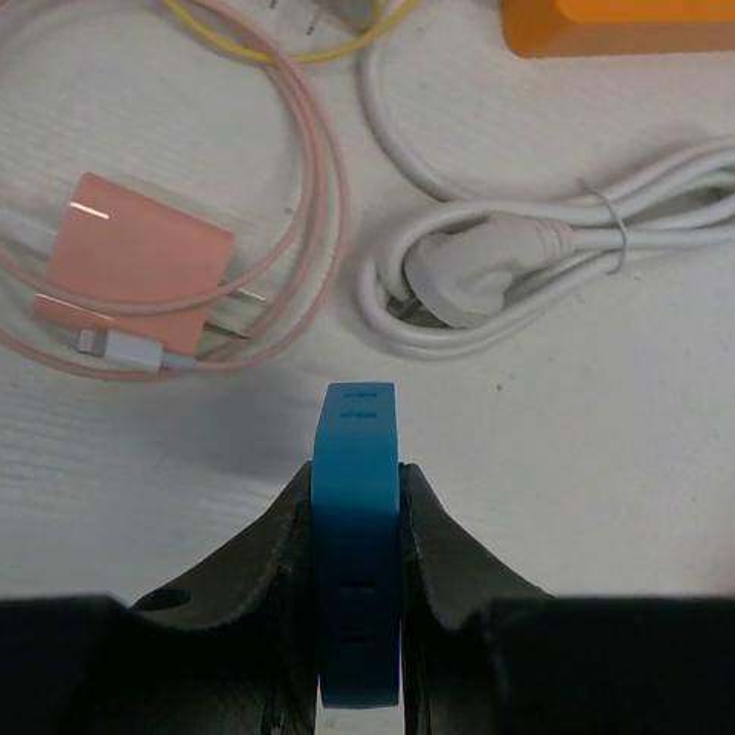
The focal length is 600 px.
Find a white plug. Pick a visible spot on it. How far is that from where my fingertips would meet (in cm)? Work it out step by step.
Where the fingertips would meet: pixel (365, 471), depth ≈ 14.8 cm
White plug: pixel (461, 274), depth ≈ 17.8 cm
Forward = object depth - fingertip depth = 17.8 - 14.8 = 3.0 cm
Right of the fingertips ≈ 2.7 cm
Down from the fingertips ≈ -5.3 cm
Distance = √(forward² + right² + down²) = √(3.0² + 2.7² + (-5.3)²) = 6.7 cm
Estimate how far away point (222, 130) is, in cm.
18.6
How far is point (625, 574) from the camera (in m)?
0.266
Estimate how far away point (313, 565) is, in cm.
11.2
